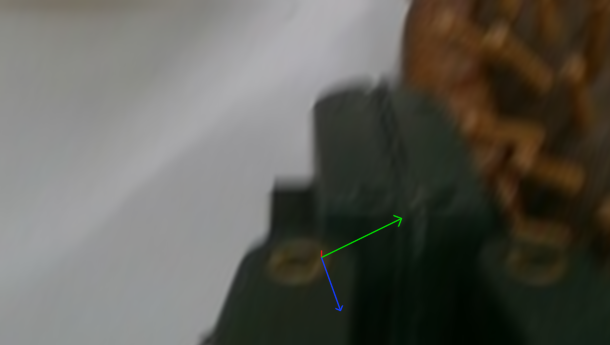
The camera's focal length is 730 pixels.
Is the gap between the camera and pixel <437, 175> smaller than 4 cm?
Nope
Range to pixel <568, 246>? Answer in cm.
7.1 cm
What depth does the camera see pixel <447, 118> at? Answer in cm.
9.0 cm
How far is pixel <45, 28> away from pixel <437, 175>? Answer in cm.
8.8 cm
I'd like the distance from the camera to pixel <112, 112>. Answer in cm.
12.6 cm
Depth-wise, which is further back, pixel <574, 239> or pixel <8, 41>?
Pixel <8, 41>
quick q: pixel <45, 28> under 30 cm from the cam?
Yep
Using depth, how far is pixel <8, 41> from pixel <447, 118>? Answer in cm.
8.5 cm
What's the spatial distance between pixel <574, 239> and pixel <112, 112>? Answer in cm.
7.8 cm
